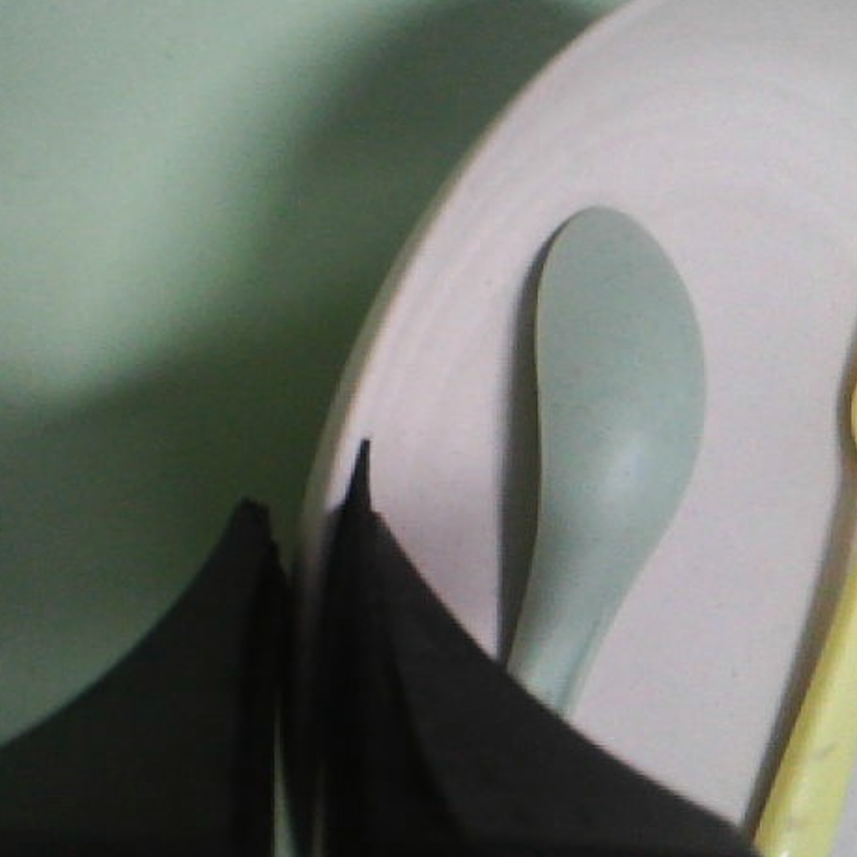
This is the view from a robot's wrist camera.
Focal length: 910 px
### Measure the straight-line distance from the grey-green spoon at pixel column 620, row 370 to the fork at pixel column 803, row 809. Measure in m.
approx. 0.123 m

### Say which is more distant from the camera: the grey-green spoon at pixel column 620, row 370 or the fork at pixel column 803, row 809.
the fork

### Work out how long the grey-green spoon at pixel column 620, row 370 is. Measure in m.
approx. 0.081 m

